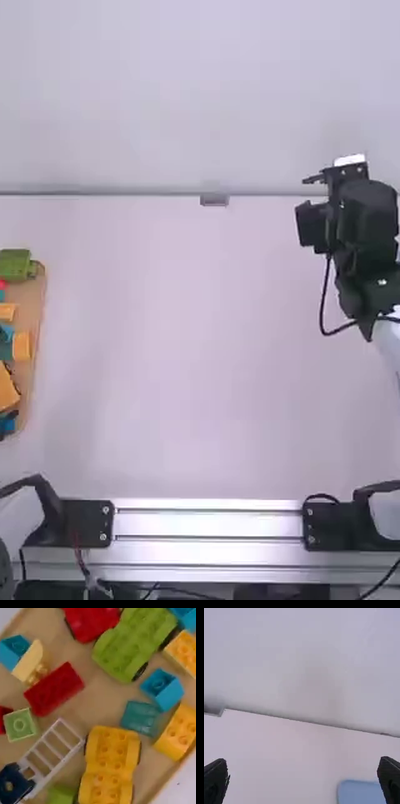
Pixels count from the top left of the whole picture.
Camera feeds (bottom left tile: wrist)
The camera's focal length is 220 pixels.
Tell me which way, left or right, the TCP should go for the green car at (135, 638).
right

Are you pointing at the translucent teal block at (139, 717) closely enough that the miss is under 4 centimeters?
nope

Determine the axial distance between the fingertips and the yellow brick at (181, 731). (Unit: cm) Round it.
about 14 centimeters

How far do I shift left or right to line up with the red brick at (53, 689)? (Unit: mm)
60 millimeters left

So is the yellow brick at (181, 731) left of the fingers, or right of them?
right

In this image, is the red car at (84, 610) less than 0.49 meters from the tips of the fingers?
yep

